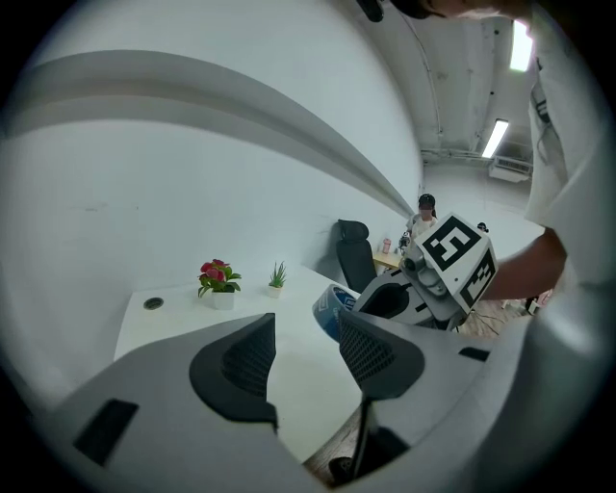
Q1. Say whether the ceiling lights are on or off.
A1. on

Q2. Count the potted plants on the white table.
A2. two

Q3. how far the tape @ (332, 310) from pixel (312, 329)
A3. 26 cm

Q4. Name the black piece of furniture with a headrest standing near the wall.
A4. an office chair

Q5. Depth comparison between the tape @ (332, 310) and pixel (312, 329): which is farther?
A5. pixel (312, 329)

